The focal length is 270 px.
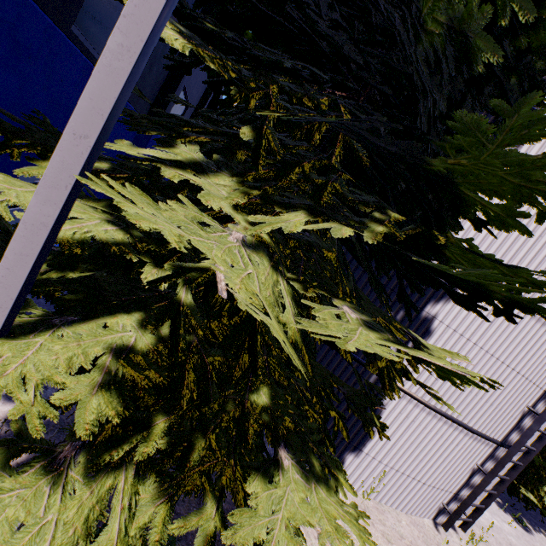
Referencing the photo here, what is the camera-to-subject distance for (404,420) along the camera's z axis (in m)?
6.39

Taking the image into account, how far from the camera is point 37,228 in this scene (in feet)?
6.26

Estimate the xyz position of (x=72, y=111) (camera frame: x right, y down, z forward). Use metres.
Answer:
(-4.48, -3.61, 6.09)

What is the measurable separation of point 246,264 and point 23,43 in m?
5.29

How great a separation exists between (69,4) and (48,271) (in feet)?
14.3

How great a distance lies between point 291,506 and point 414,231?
2.80 m

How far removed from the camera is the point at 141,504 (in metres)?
2.84

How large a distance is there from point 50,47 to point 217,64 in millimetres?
3772

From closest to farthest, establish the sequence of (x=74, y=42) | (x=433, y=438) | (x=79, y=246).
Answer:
(x=79, y=246)
(x=74, y=42)
(x=433, y=438)

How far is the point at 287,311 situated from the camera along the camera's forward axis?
223 centimetres

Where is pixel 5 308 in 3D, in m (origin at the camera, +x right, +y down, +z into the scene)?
(-1.97, 0.26, 2.01)

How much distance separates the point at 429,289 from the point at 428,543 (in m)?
6.15

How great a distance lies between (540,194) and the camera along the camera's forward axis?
7.45 ft

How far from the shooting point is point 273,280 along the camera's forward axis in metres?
2.27

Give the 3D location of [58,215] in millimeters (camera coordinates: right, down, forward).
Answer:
(-1507, -405, 1918)

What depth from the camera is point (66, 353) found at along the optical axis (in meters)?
2.33

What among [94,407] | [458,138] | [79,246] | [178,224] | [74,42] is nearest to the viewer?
[178,224]

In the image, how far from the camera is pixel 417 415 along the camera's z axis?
636 cm

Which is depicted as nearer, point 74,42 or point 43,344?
point 43,344

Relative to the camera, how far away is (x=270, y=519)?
2.37 m

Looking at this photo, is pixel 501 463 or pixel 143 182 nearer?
pixel 143 182

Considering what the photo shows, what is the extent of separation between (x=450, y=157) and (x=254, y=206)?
76.3 inches

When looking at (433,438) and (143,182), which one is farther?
(433,438)
